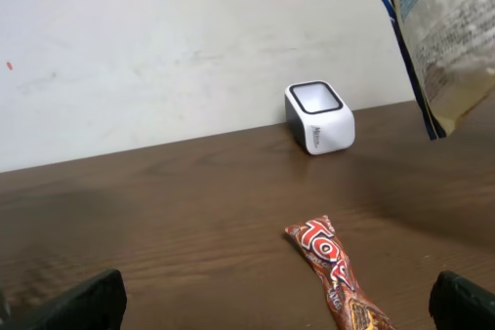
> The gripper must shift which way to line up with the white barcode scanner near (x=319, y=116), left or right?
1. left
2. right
2
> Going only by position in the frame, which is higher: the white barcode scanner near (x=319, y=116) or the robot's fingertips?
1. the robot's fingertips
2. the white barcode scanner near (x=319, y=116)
2
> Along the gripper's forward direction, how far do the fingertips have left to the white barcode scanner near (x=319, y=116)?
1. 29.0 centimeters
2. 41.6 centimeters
2
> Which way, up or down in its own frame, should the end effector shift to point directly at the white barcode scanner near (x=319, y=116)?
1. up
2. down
2
